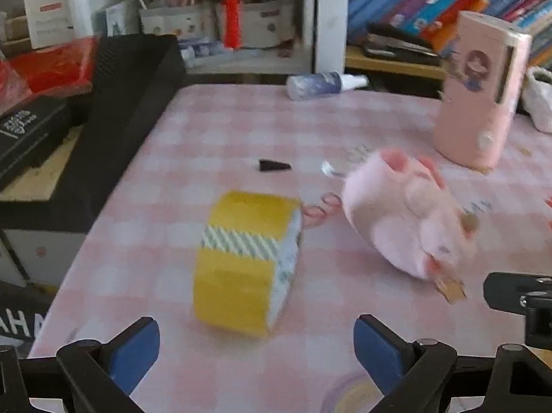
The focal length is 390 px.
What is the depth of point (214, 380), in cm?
22.6
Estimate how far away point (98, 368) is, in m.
0.08
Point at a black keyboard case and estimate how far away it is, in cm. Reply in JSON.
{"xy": [131, 123], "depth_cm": 41.0}
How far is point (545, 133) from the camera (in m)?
0.48
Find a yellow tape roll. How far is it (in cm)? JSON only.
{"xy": [247, 262], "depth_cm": 20.0}
